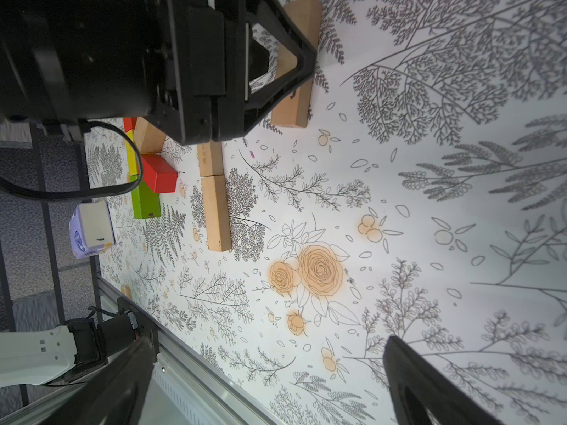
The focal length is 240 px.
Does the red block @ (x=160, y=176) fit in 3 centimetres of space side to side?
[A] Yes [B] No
B
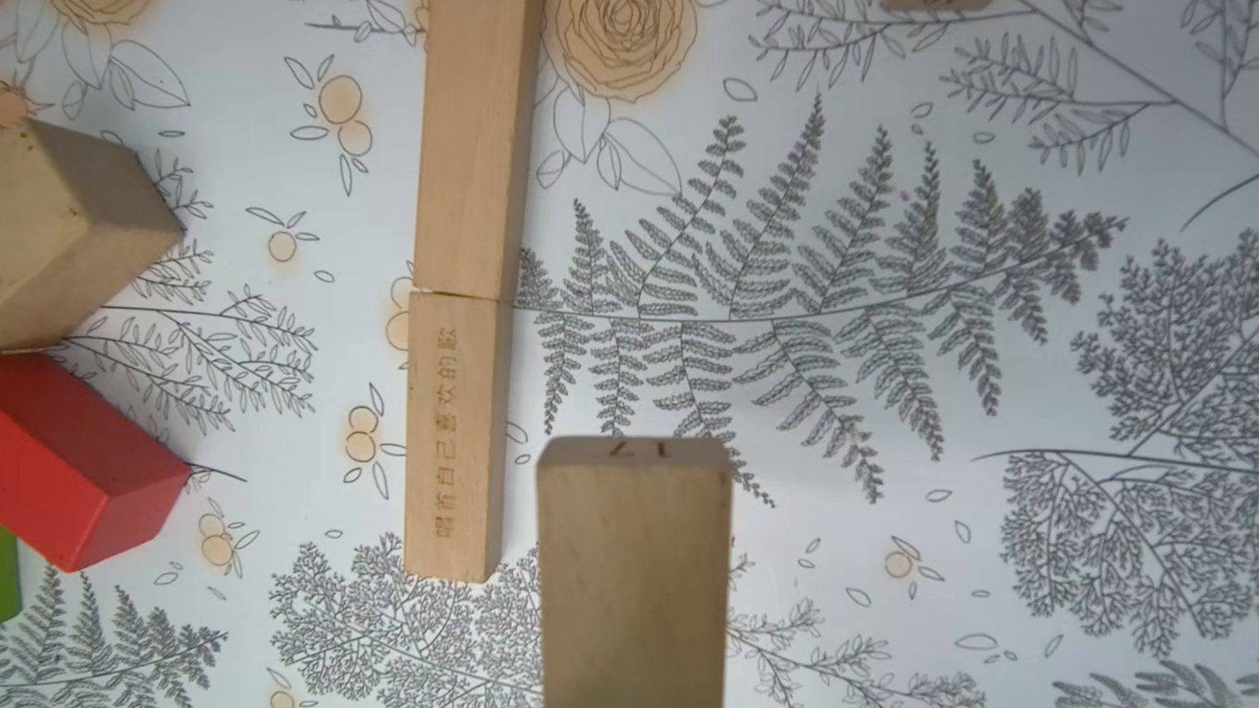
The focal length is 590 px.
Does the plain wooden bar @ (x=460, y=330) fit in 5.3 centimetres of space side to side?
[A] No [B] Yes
B
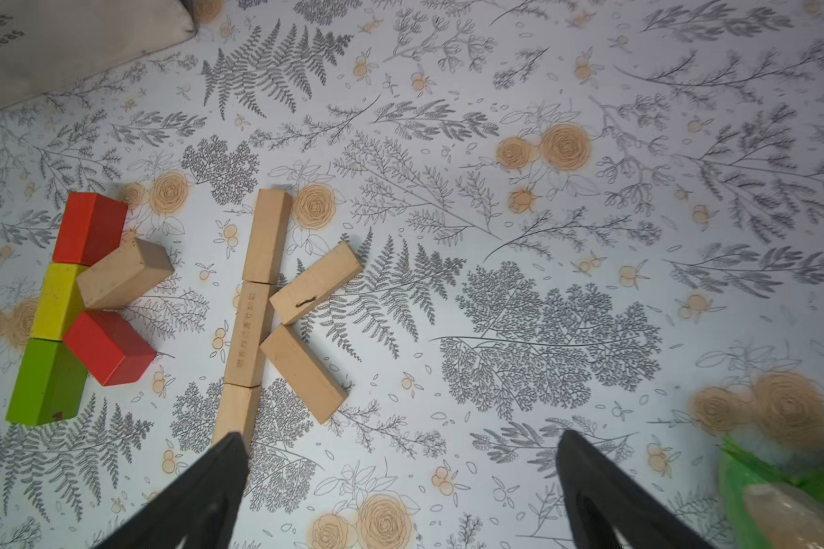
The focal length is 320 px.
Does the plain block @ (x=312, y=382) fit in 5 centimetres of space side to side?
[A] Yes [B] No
A
